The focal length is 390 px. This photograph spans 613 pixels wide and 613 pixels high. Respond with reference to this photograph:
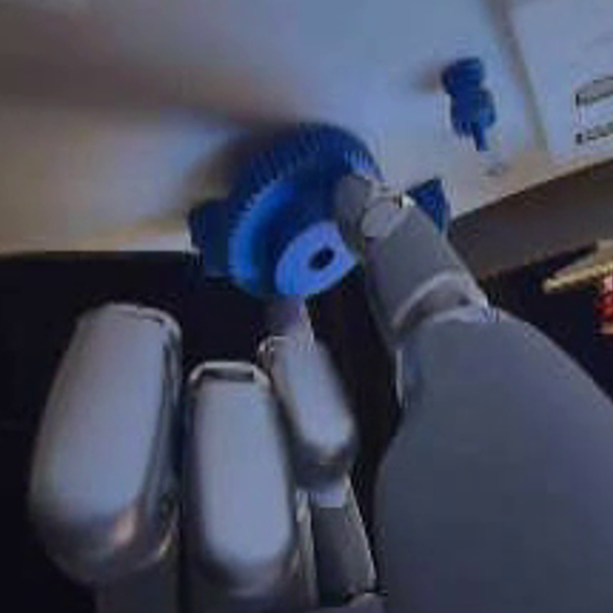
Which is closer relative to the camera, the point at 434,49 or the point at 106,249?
the point at 434,49

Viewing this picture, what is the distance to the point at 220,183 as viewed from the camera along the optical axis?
0.142 meters

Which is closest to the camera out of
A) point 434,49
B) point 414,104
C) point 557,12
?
point 557,12

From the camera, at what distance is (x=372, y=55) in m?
0.096

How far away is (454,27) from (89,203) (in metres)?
0.121

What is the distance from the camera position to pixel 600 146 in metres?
0.146

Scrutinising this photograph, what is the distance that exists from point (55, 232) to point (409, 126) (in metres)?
0.133

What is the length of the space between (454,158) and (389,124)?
51 millimetres

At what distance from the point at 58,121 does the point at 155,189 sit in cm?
4.8

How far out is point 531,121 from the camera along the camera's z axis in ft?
0.443

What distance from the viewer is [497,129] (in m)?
0.143

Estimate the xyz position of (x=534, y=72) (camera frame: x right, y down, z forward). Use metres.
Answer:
(0.064, -0.058, 0.094)

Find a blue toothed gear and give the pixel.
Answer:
[297, 209]

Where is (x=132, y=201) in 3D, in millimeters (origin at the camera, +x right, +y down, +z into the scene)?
(-63, -31, 133)

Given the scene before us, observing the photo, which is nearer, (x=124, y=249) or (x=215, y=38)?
(x=215, y=38)

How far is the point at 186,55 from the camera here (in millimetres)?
82

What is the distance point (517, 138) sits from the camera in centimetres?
14.9

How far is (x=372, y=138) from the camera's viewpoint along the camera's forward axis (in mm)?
138
